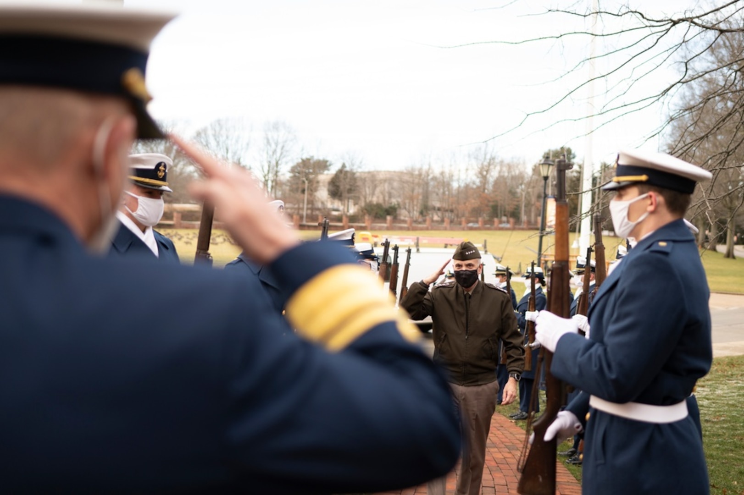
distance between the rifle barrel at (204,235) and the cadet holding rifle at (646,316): 1.78 m
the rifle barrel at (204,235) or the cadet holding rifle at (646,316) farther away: The rifle barrel
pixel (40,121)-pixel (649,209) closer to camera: Pixel (40,121)
